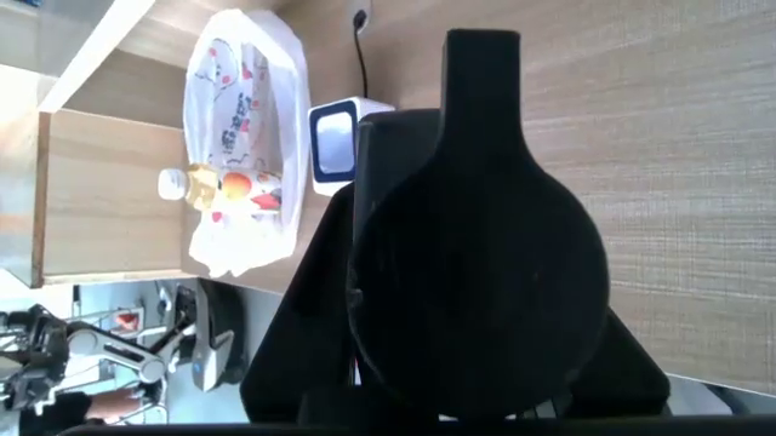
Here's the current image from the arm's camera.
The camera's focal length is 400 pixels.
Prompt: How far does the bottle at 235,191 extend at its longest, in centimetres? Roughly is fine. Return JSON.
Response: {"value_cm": 16}

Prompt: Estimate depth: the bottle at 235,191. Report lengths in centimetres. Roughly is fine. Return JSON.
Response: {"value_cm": 55}

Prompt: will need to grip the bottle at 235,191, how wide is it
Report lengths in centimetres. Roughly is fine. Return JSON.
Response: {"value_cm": 6}

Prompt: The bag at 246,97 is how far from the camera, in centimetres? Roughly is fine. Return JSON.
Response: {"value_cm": 61}

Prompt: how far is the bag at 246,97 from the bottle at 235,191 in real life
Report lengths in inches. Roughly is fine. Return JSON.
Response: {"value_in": 6}

